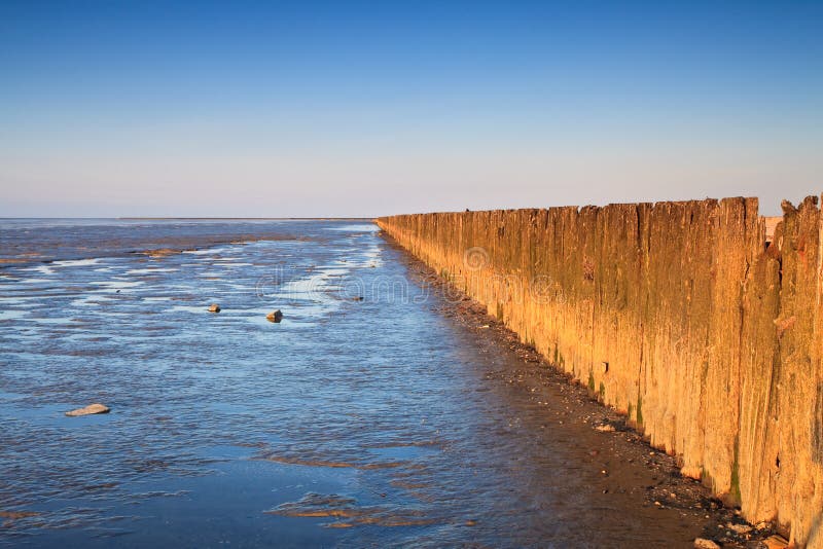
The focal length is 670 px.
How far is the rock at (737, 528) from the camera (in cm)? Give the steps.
Edge pixels: (726, 526), (752, 529)
Physical size ≈ 15.0 cm
Size in pixels = √((752 − 726)² + (529 − 526)²) = 26 px
Distance = focal length × physical size ÷ size in pixels = 670 × 15.0 ÷ 26 = 386.5 cm
